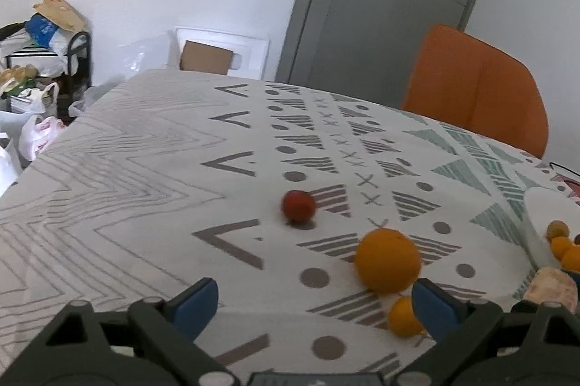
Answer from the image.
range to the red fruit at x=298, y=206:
0.223 metres
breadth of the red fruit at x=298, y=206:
0.024 metres
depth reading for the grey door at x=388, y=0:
1.369 metres
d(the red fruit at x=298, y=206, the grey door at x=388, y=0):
1.539 metres
